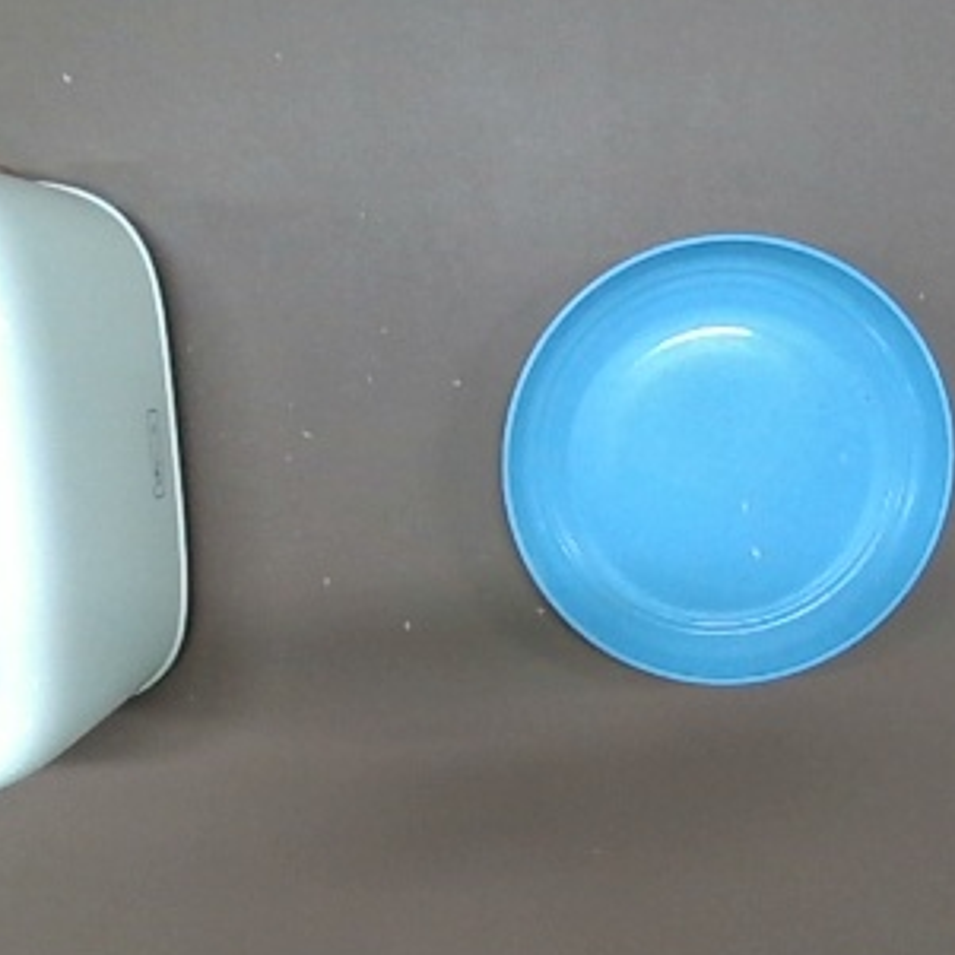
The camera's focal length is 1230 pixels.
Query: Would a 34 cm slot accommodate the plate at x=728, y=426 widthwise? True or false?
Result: True
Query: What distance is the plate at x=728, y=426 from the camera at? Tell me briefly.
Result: Its depth is about 55.2 cm.
